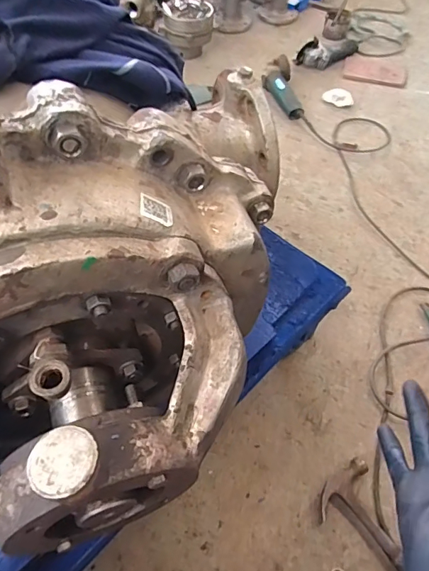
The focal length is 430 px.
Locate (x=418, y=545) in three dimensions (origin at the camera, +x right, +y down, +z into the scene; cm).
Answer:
(16.1, 20.4, 34.1)

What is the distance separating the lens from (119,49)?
19.30 inches

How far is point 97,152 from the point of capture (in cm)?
35.9

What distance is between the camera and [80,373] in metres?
0.407

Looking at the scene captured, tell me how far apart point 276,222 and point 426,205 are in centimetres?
43.8

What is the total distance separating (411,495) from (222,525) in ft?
1.573

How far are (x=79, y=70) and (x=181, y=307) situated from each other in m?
0.248

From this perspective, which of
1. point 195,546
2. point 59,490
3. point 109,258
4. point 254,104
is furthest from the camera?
point 195,546

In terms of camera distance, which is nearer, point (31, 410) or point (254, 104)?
point (31, 410)

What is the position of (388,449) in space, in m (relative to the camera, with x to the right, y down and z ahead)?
(0.177, 0.167, 0.440)

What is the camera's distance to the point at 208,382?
388 mm

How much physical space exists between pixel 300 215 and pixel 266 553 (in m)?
0.805

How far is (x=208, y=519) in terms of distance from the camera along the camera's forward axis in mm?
768

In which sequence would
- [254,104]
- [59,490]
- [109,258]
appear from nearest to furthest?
[59,490] < [109,258] < [254,104]

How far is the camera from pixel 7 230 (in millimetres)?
301

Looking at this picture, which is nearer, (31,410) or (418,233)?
(31,410)

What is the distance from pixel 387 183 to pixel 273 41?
88.3 cm

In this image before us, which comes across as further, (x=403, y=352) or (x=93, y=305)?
(x=403, y=352)

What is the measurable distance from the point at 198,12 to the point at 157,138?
139.0 cm

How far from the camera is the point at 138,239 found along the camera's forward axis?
34.6 centimetres

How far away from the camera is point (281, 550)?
2.449 ft

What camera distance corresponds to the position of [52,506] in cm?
29.7

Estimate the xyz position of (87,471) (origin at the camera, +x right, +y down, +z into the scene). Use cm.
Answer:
(-7.7, 11.3, 26.7)
